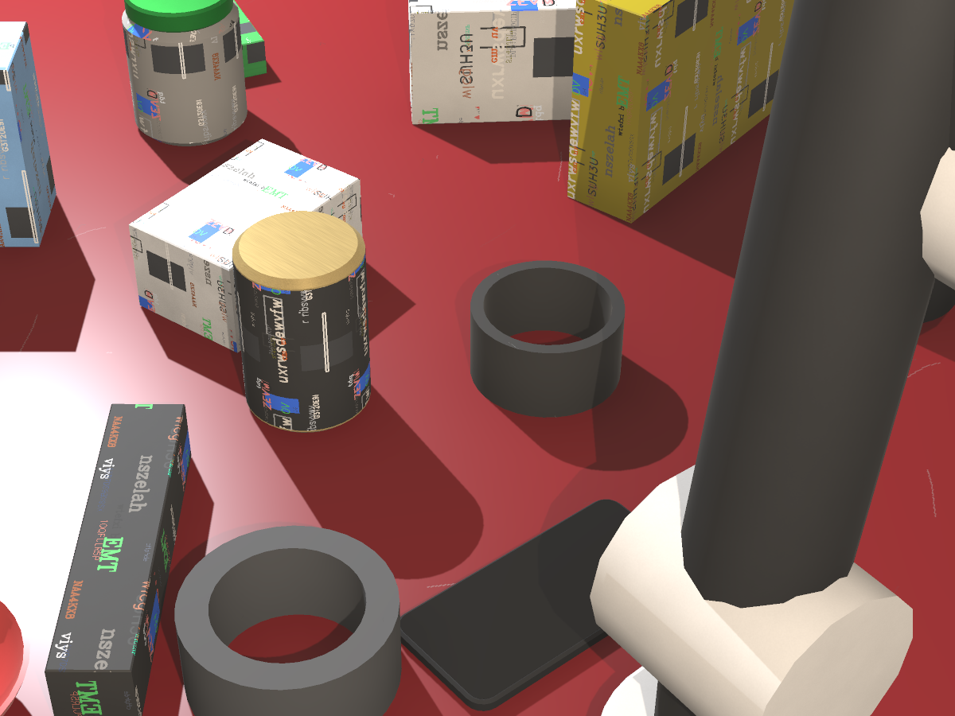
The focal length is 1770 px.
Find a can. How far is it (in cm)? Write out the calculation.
Pixel: (303, 320)
Opposite edges: (294, 211), (315, 431)
Apparent span = √((315 − 294)² + (431 − 211)²) = 221 px
True span ≈ 12.7 cm
Depth = focal length × true span ÷ apparent span = 1770 × 12.7 ÷ 221 = 101.7 cm
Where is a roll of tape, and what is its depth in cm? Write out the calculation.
Pixel: (540, 367)
Opposite edges: (470, 338), (622, 338)
Apparent span = 622 − 470 = 152 px
True span ≈ 8.9 cm
Depth = focal length × true span ÷ apparent span = 1770 × 8.9 ÷ 152 = 103.6 cm
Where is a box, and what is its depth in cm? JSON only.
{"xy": [490, 60], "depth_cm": 126.5}
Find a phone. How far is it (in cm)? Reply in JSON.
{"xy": [516, 612], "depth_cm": 90.6}
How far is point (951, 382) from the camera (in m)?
1.066
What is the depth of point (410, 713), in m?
0.864
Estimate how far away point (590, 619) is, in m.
0.902
